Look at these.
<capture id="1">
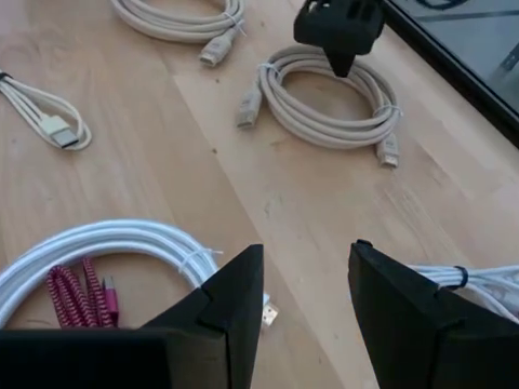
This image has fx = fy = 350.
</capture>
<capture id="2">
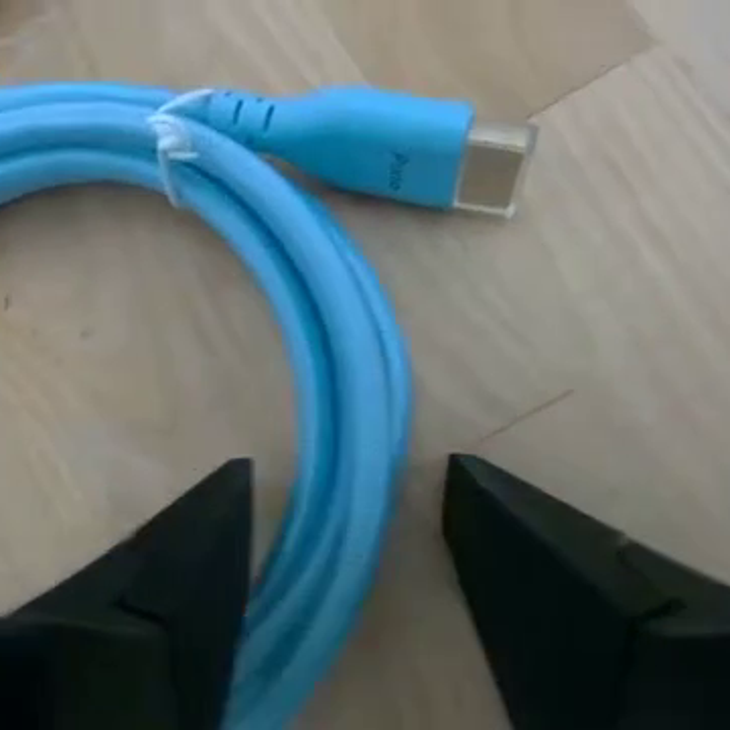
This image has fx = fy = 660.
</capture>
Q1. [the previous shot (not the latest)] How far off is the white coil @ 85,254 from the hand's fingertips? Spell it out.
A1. Fourteen centimetres.

